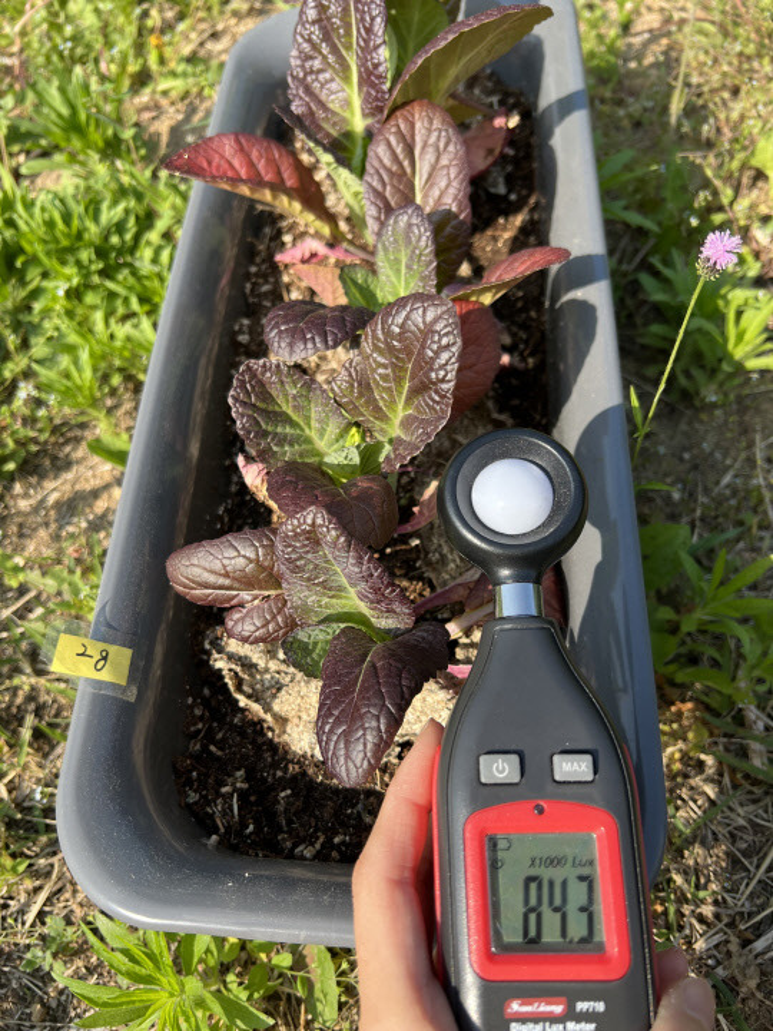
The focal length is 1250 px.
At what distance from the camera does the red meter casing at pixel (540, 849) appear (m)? Somewhere near 0.341 m.
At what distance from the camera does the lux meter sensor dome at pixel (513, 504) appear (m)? Somewhere near 0.358 m.
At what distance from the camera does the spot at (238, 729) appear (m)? Somewhere near 0.446 m.
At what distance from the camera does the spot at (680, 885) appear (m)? Somewhere near 0.480 m.
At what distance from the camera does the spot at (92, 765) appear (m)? Somewhere near 0.391 m.
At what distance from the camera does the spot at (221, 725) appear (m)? Somewhere near 0.446 m.
